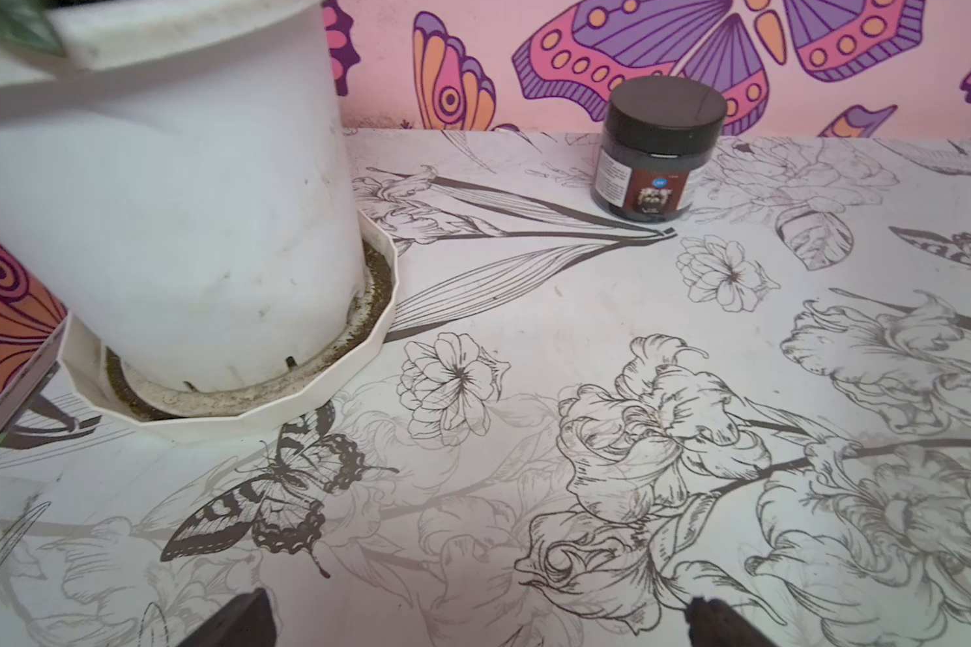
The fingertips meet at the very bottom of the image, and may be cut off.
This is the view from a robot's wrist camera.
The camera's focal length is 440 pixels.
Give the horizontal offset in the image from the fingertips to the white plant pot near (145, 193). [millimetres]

104 millimetres to the left.

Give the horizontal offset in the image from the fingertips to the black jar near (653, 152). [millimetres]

102 millimetres to the right.

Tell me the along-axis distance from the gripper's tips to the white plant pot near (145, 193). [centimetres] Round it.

8 centimetres.

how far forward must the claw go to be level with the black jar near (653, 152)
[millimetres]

226 millimetres.

